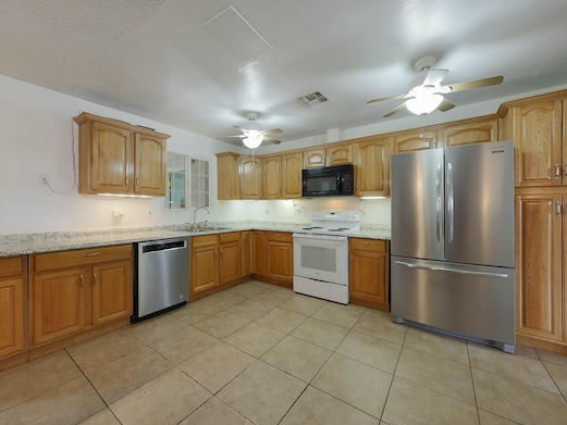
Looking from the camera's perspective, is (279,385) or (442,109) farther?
(442,109)

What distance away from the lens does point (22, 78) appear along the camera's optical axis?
7.34ft

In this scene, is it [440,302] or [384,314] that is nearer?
[440,302]

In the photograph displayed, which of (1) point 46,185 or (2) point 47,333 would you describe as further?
(1) point 46,185

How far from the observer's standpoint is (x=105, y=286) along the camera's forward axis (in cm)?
232

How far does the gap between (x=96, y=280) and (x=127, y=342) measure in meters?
0.67

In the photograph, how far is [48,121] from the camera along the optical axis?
2.45 meters

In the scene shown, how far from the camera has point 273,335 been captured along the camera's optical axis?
2.43m

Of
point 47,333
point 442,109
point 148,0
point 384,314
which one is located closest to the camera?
point 148,0

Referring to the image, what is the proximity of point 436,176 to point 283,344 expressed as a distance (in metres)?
2.21

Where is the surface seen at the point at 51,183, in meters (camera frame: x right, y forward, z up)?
(-2.53, 2.48, 0.32)

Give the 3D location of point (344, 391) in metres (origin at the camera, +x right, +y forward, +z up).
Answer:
(0.41, 1.73, -1.25)

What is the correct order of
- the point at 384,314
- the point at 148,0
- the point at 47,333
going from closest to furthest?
the point at 148,0, the point at 47,333, the point at 384,314

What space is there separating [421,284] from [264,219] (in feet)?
10.2

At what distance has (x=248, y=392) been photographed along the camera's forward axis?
1.67 m

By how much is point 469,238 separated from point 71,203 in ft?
13.7

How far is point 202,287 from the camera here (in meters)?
3.31

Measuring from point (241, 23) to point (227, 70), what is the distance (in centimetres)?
59

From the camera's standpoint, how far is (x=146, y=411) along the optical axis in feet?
4.83

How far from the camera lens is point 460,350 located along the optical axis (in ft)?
7.50

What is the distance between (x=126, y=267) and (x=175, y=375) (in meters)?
1.28

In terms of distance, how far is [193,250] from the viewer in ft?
10.5

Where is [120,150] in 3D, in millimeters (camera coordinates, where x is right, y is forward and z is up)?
(-1947, 2749, 734)
